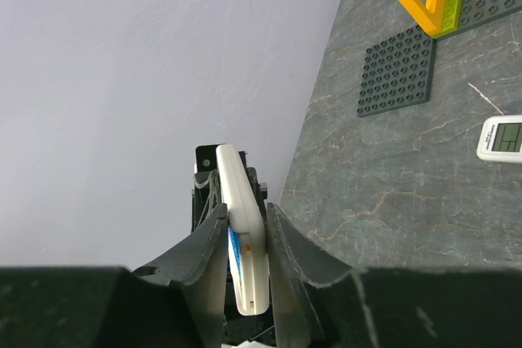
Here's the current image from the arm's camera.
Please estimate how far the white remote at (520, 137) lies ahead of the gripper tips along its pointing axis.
145 millimetres.
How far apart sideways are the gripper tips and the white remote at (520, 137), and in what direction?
273 millimetres to the right.
